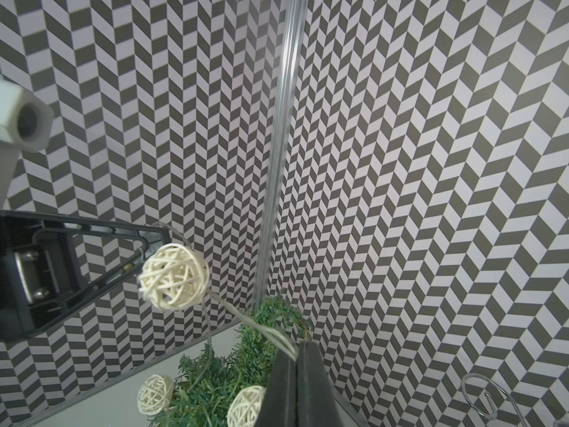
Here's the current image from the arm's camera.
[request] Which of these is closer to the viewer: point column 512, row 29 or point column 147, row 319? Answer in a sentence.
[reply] It looks like point column 512, row 29 is nearer.
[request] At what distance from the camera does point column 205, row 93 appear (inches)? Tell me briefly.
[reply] Depth: 19.2 inches.
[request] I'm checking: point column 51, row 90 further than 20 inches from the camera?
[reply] Nope.
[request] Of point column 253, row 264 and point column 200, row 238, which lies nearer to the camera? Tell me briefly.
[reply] Going with point column 200, row 238.
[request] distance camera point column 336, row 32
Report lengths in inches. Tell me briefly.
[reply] Roughly 19.3 inches from the viewpoint.
